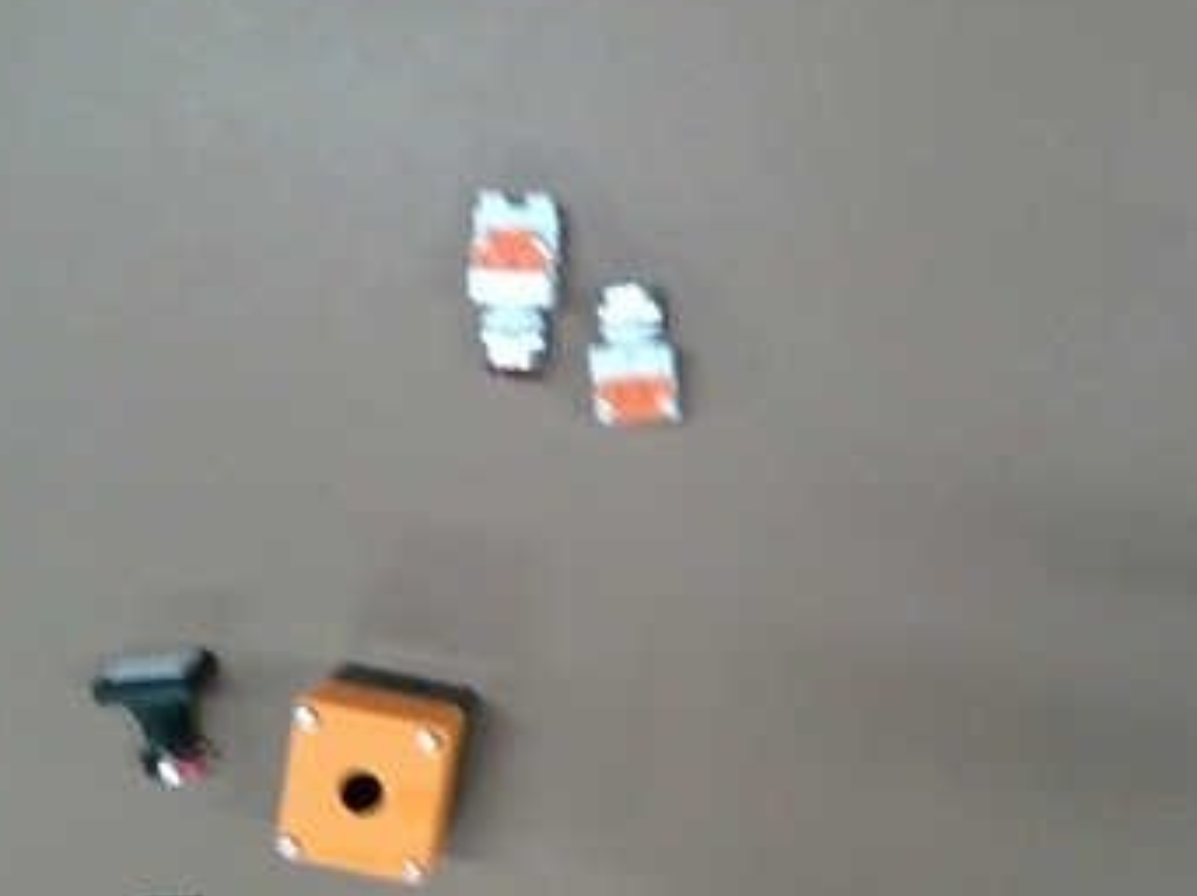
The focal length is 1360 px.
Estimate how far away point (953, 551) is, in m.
0.654
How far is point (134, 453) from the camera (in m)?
0.667
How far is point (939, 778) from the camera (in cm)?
67.1
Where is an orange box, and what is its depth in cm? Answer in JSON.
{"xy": [376, 754], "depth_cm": 61.9}
